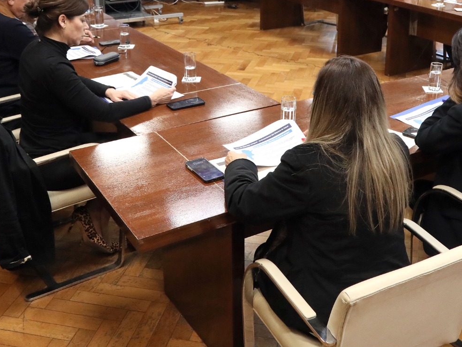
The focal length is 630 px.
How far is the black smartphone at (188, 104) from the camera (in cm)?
288.9
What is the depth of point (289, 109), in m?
2.641
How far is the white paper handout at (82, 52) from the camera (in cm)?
364.4
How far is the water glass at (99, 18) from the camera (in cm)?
419.5
